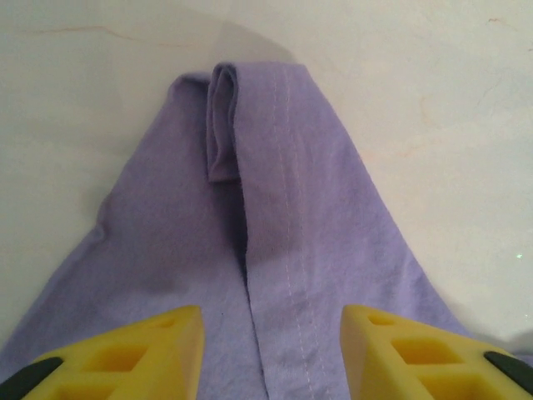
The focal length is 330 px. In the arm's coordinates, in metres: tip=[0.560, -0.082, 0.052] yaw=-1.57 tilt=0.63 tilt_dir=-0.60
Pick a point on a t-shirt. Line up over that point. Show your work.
T-shirt: pixel (282, 233)
Going straight down, the gripper lands at: (245, 301)
Error right in the image: about 0.015 m
Error up in the image: about 0.024 m
Image right, in the arm's axes = (cos(yaw), sin(yaw)) = (cos(-1.57), sin(-1.57)) = (0.001, -1.000)
Image up, in the arm's axes = (-sin(yaw), cos(yaw)) = (1.000, 0.001)
Move = error right * image right + error up * image up = 0.015 * (0.001, -1.000) + 0.024 * (1.000, 0.001) = (0.024, -0.015) m
Goal = tip + move = (0.560, -0.082) + (0.024, -0.015) = (0.584, -0.097) m
Length of the move = sqrt(0.024^2 + (-0.015)^2) = 0.028 m
Lined up before the move (within 0.02 m)? 0.028 >= 0.02, so no
